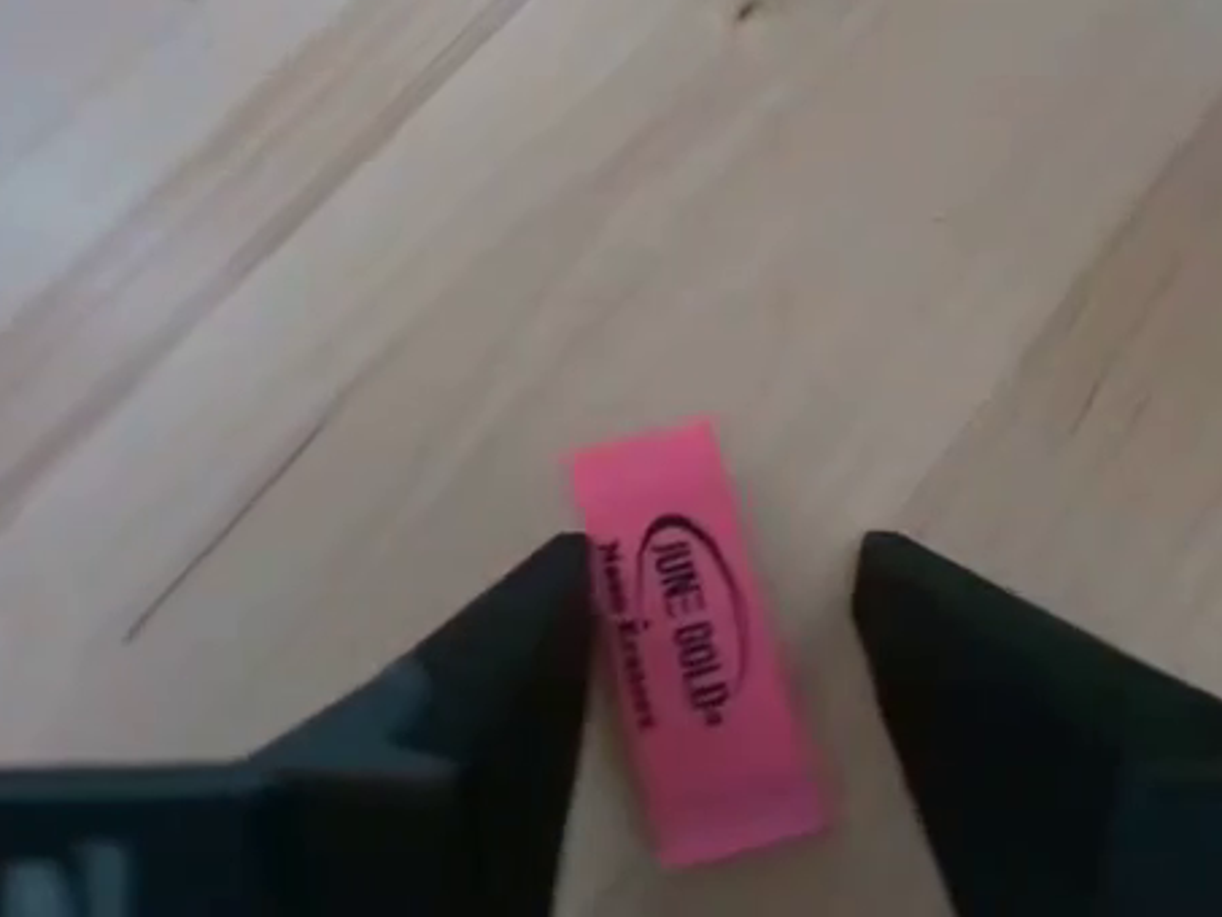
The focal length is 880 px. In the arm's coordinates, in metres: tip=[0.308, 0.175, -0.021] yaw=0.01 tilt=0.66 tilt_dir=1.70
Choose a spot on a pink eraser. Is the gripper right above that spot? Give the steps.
Pink eraser: at (705, 699)
Where the gripper would land: (746, 576)
Gap right in the image ≈ -0.005 m
Gap up in the image ≈ -0.014 m
Image right, in the arm's axes = (cos(yaw), sin(yaw)) = (cos(0.01), sin(0.01)) = (1.000, 0.010)
Image up, in the arm's axes = (-sin(yaw), cos(yaw)) = (-0.010, 1.000)
Move = gap right × image right + gap up × image up = -0.005 × (1.000, 0.010) + (-0.014) × (-0.010, 1.000) = (-0.005, -0.014) m
New position = tip + move = (0.308, 0.175) + (-0.005, -0.014) = (0.303, 0.161) m
Length of the move = √((-0.005)² + (-0.014)²) = 0.015 m
Lined up (within 0.02 m)? 0.015 < 0.02, so yes
